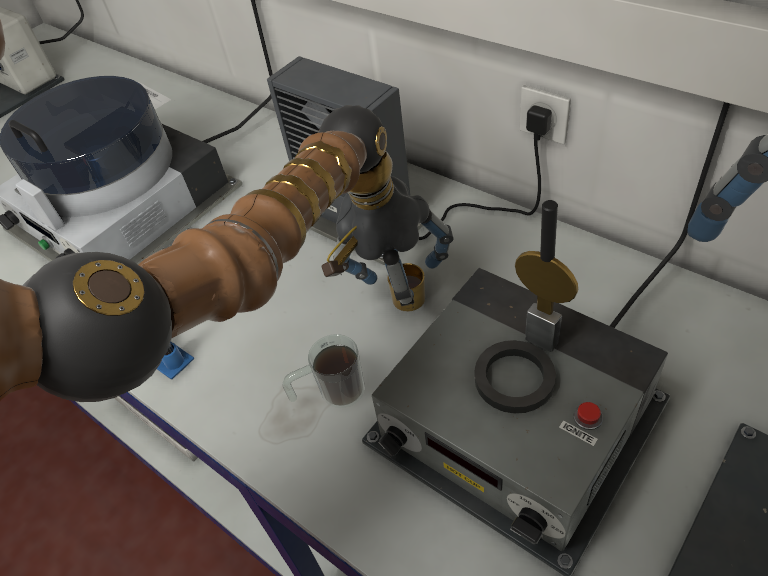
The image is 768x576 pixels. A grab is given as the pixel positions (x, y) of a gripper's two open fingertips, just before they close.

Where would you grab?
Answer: [[466, 373], [496, 376]]

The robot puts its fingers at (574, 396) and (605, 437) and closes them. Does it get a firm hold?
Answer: Yes

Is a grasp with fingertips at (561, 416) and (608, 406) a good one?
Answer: Yes

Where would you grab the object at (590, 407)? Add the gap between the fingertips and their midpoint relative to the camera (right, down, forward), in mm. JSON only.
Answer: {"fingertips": [[566, 412], [608, 423]], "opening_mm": 49, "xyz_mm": [242, 155, 783]}

